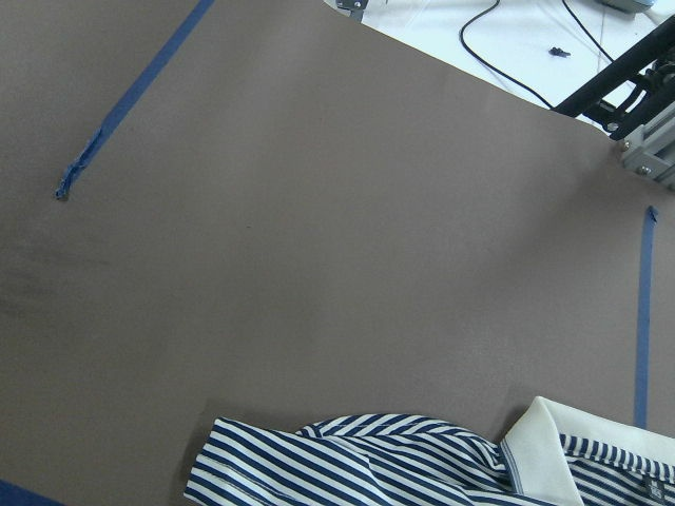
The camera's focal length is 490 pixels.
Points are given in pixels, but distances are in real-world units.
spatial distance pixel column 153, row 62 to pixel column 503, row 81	41.8 centimeters
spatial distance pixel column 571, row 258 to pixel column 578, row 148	11.3 centimeters
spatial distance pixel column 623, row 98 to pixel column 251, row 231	45.3 centimeters
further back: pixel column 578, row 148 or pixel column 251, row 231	pixel column 578, row 148
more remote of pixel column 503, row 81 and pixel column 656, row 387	pixel column 503, row 81
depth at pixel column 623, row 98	53.0 centimeters
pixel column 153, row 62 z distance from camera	34.9 centimeters
